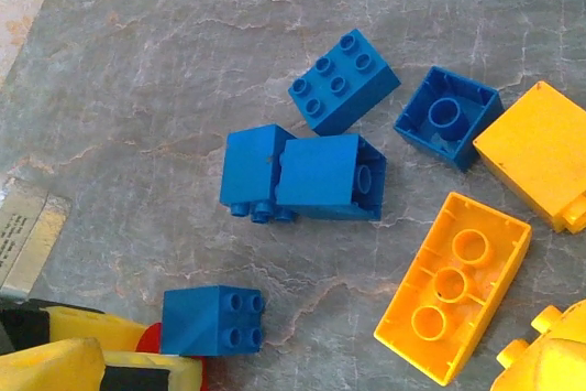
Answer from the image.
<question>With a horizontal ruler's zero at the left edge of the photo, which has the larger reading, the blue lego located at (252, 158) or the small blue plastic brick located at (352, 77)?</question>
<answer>the small blue plastic brick</answer>
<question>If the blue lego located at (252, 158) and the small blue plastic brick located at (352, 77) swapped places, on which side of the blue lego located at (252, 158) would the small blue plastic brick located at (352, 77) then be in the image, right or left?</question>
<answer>left</answer>
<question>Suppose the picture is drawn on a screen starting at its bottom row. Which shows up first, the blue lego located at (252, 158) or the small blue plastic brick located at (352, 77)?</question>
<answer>the blue lego</answer>
